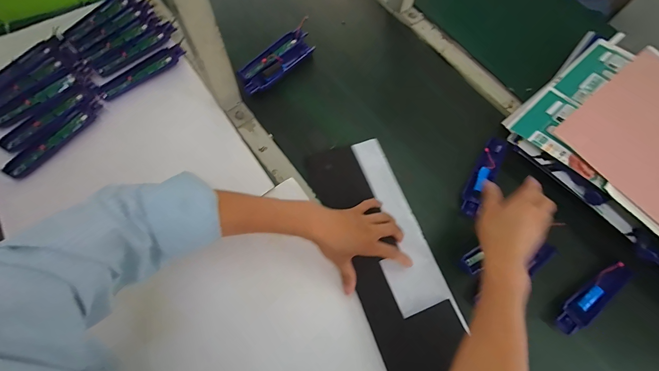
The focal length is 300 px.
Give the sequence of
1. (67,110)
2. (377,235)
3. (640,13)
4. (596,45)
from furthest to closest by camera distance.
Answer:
(640,13), (596,45), (67,110), (377,235)

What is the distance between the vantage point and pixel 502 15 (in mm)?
875

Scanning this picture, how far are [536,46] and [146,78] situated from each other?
1.03 m

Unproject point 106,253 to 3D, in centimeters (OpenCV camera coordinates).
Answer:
(-21.1, 6.4, 28.8)

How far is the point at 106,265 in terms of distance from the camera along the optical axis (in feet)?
0.96

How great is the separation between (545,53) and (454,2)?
31.2 cm

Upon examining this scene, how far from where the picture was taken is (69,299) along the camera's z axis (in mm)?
266

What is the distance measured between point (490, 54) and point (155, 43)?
2.968ft

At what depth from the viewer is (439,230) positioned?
52.4cm

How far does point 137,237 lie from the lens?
0.32 meters

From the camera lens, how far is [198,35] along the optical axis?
0.41 m

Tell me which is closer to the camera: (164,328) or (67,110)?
(164,328)

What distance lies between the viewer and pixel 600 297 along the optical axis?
1.562ft

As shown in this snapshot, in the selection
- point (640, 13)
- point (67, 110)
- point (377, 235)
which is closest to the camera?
point (377, 235)

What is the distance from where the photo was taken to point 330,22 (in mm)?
675

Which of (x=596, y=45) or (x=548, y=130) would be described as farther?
(x=596, y=45)

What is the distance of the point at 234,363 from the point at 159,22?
0.65 m

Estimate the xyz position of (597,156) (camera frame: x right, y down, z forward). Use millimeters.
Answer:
(427, -46, 486)

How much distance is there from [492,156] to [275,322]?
19.07 inches

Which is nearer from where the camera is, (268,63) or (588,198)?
(588,198)

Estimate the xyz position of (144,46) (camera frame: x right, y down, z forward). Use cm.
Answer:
(-35.6, -26.8, 58.6)

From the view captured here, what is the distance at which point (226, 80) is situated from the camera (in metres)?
0.51

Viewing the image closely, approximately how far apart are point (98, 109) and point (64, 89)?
7.3 cm
